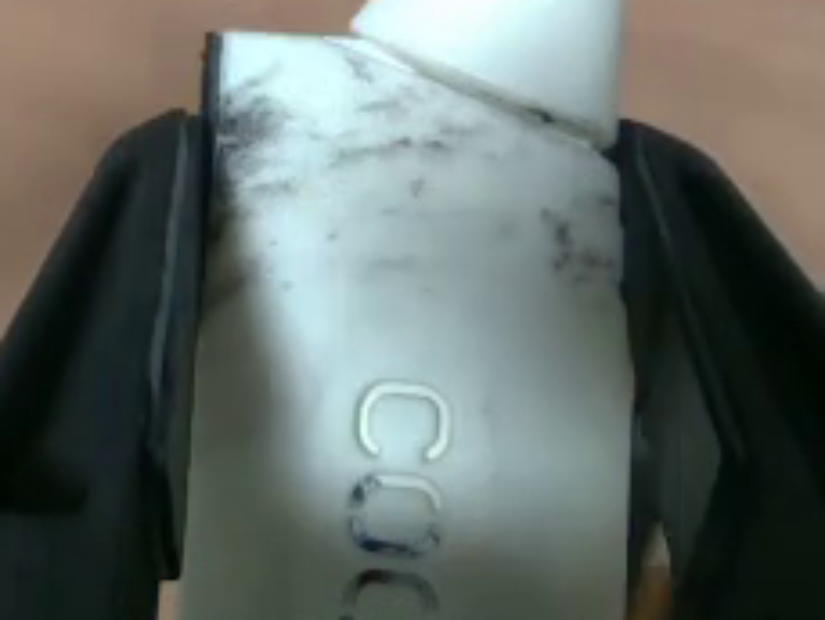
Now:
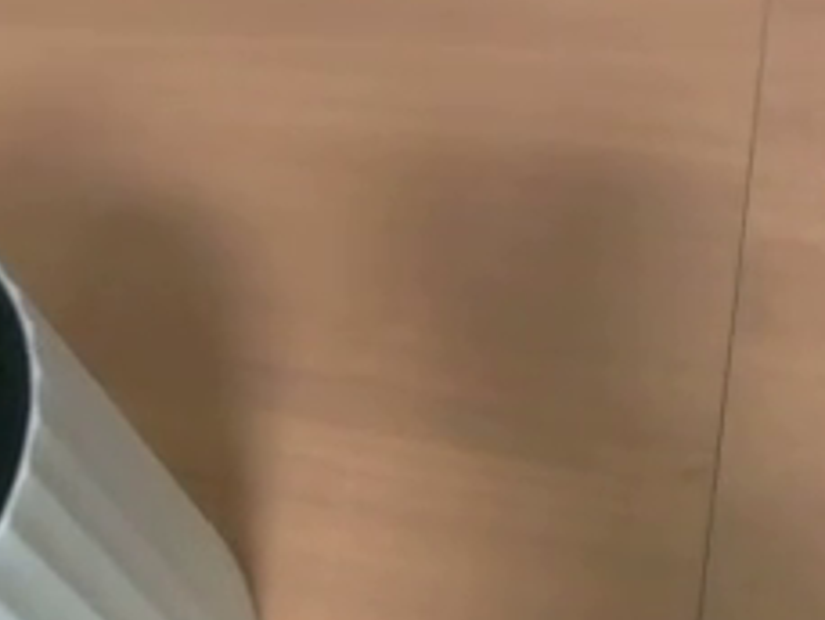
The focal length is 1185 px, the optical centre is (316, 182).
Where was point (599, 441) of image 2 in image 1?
out of view
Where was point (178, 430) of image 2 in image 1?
hidden
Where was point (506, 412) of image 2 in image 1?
out of view
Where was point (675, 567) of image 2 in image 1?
out of view
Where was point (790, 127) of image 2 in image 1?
out of view
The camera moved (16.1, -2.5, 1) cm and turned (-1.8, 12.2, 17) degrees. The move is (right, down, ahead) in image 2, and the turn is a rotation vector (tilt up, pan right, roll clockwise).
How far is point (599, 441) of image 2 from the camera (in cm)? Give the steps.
Same point in image 1: out of view, so can't triangulate
Depth ≈ 46.5 cm
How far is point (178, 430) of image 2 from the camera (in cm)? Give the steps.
Same point in image 1: hidden, so can't triangulate
Depth ≈ 50.3 cm
